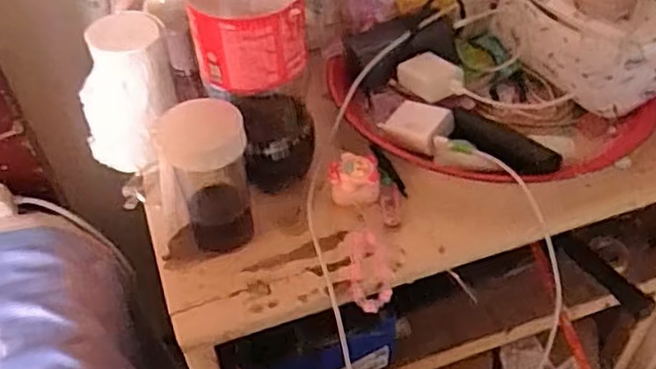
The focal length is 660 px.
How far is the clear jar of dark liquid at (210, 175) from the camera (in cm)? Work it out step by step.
Edge pixels: (197, 98), (210, 253)
Actual span ≈ 14.7 cm
Apparent span = √((210 − 197)² + (253 − 98)²) = 156 px
Distance = focal length × actual span ÷ apparent span = 660 × 14.7 ÷ 156 = 62.2 cm
